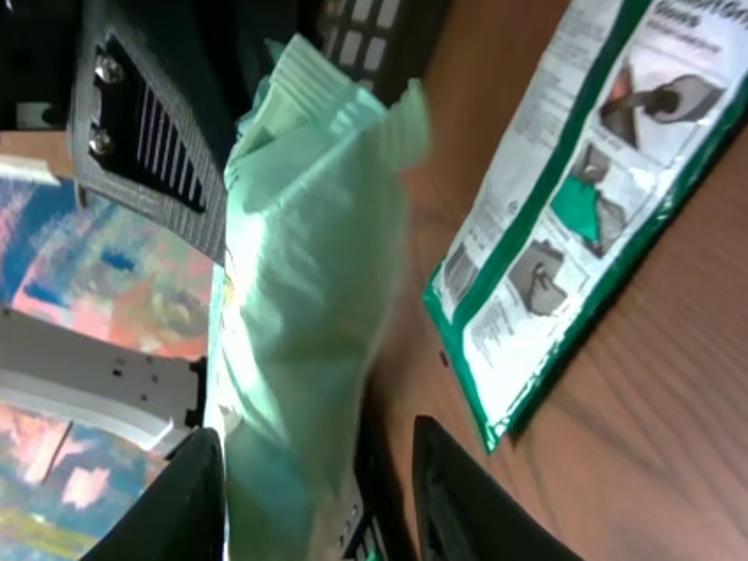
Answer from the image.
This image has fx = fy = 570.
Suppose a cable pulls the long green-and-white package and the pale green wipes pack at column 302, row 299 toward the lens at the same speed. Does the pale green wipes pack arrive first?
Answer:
yes
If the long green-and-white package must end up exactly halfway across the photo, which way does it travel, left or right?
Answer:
left
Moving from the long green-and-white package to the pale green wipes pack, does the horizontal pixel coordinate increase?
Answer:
no
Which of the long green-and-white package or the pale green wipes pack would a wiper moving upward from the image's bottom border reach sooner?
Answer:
the pale green wipes pack
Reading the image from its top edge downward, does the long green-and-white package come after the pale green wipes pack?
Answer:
no
